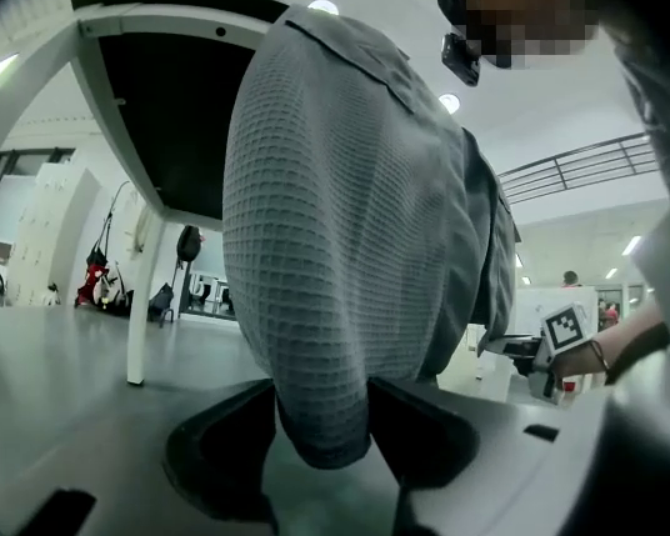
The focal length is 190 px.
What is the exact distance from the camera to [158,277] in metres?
1.659

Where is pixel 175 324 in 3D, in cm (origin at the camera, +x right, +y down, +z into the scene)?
(-174.1, 58.9, 160.1)

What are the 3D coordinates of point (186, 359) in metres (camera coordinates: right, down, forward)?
(-0.902, 0.547, 0.873)

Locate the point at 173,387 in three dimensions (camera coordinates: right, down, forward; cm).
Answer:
(-68.0, 49.8, 53.7)

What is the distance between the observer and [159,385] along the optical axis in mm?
512

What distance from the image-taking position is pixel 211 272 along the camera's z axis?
2.293 meters

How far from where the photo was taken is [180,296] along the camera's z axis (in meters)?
1.932

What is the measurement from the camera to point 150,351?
0.778m

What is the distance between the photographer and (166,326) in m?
1.406

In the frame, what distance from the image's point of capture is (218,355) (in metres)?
1.089

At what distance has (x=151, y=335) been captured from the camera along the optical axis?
3.408 feet

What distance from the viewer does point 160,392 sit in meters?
0.466
